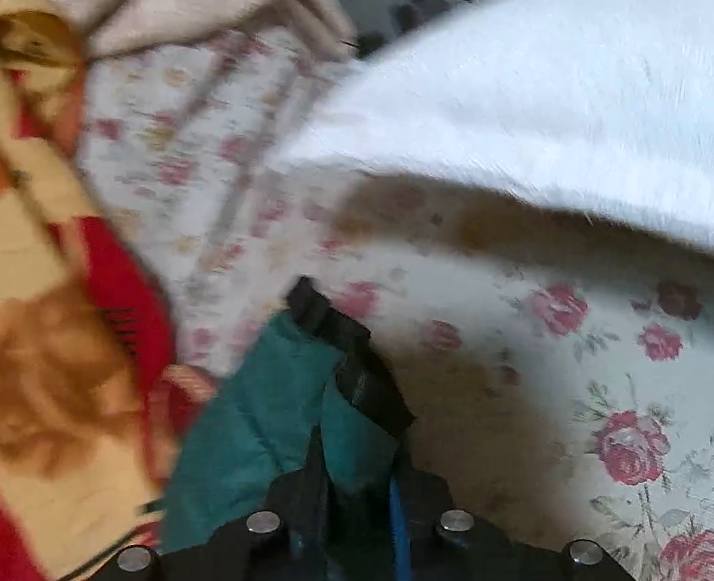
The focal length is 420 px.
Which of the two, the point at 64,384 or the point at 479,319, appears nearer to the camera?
the point at 479,319

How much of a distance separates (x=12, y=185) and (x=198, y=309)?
188 mm

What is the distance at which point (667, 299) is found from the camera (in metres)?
0.132

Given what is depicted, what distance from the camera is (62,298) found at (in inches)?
10.04

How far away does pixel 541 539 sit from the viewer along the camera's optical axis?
10.9 cm

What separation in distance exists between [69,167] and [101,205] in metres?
0.045

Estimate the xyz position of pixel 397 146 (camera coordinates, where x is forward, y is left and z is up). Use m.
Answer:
(0.136, -0.014, 0.049)

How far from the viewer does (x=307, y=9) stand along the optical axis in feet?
1.922

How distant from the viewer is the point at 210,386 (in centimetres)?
22.9

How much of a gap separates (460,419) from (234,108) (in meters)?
0.343

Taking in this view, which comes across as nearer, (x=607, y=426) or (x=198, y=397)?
(x=607, y=426)

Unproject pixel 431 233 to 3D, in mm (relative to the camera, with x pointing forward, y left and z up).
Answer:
(221, -40, 31)

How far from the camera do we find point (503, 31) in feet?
0.384

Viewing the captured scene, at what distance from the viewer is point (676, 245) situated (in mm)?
142

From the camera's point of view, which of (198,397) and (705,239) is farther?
(198,397)

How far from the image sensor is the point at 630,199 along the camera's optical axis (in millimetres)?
87

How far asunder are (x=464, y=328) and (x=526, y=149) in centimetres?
8.7
